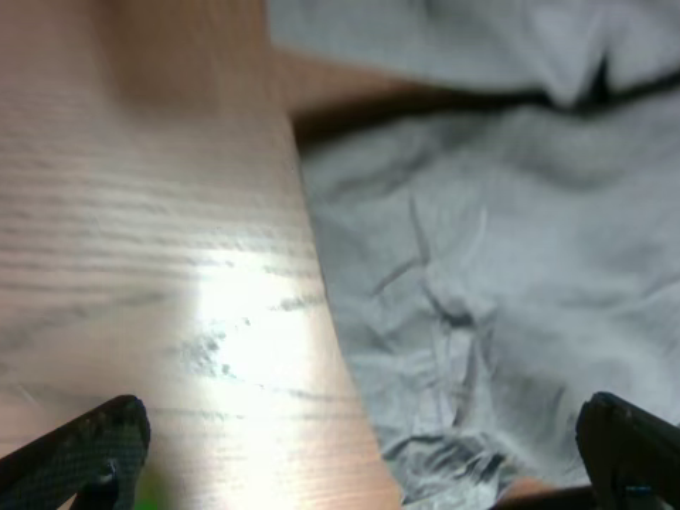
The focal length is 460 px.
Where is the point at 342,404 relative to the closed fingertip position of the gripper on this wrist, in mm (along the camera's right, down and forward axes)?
(-3, 51, 168)

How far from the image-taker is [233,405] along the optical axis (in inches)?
9.53

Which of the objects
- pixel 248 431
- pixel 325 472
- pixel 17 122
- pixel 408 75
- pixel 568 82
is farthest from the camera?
pixel 325 472

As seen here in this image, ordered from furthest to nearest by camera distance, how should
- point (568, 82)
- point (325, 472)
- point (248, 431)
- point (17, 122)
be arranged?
1. point (325, 472)
2. point (248, 431)
3. point (568, 82)
4. point (17, 122)

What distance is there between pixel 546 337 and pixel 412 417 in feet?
0.322

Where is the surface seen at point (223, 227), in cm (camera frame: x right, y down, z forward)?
(-4.9, -1.2, 19.9)

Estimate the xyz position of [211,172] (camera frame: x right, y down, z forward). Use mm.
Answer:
(-51, -33, 188)

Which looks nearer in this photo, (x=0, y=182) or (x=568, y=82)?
(x=0, y=182)

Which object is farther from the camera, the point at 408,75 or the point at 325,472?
the point at 325,472

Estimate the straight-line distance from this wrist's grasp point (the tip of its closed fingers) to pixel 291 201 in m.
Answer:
0.124

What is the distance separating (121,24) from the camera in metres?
0.159

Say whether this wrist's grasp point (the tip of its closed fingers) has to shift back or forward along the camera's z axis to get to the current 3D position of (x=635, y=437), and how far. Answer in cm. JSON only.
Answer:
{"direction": "back", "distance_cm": 2.1}

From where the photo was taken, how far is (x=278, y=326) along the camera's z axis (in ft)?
0.748

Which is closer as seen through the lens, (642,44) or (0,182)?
(0,182)

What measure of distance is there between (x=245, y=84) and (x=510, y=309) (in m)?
0.189

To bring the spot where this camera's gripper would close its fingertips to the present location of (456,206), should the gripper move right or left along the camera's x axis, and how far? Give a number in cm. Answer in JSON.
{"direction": "right", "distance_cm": 5.4}

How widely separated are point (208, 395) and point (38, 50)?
16.3 cm

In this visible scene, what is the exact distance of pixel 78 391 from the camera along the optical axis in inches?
8.45

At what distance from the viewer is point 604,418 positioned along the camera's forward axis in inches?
3.31

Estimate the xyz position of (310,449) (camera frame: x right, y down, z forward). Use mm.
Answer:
(-17, 115, 272)

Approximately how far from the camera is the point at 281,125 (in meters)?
0.187

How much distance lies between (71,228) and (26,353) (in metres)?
0.062

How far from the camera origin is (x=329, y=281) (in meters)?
0.225

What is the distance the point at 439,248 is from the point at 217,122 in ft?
0.400

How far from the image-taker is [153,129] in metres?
0.175

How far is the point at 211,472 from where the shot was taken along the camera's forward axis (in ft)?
0.847

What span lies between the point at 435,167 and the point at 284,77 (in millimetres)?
80
